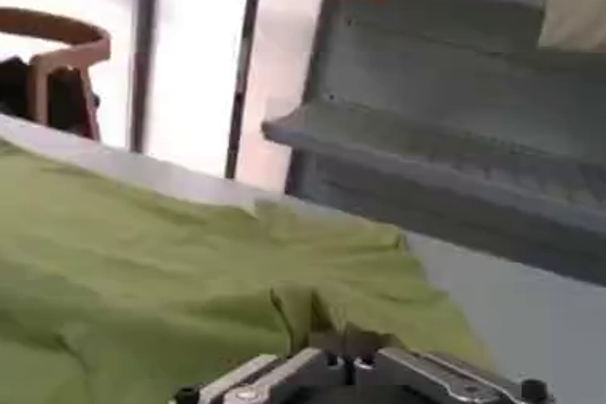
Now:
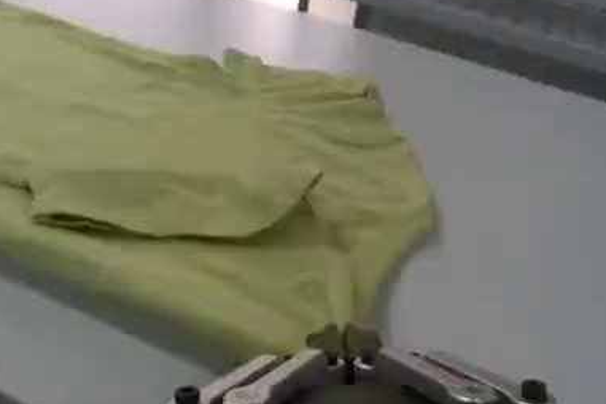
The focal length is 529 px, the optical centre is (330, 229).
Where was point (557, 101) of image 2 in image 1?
[530, 286]
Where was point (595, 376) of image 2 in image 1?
out of view
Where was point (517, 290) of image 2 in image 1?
out of view
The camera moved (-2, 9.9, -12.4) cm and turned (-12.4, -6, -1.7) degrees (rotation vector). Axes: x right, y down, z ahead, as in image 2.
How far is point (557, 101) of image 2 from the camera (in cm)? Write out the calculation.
Match in image 1: (530, 286)
Lens distortion: small
Without the rotation = (530, 286) rotated by (12.4, 6, 1.7) degrees = (596, 178)
Parallax in y = 178 − 101 = 77 px
Pixels from centre = 178 − 229 = -51 px
Depth = (focal length × move down − pixels from centre × move ahead) ÷ parallax = (529 × 9.9 − (-51) × (-12.4)) ÷ 77 = (5237.1 − 632.4) ÷ 77 = 4604.7 ÷ 77 = 59.8 cm
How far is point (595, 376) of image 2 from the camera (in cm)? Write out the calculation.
Match in image 1: out of view, so can't triangulate
Depth by eye ≈ 27.2 cm
